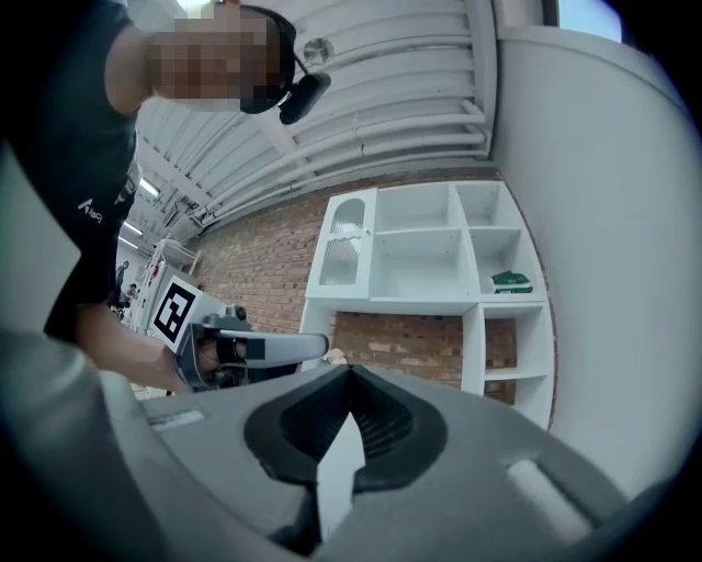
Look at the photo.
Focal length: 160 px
<question>Camera distance of the spot at (368, 155), in m?</question>
<answer>1.25 m</answer>
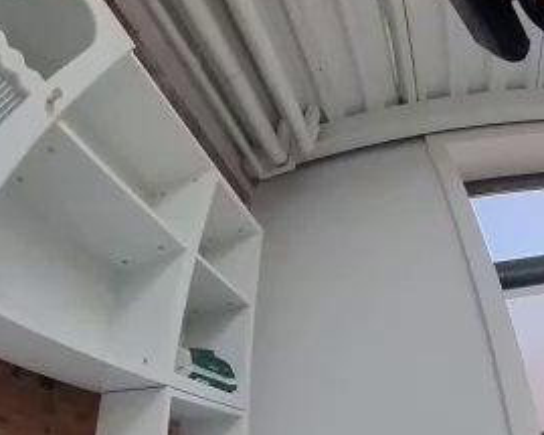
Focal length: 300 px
<question>Camera distance of the spot at (79, 349), in m?</question>
<answer>0.44 m</answer>
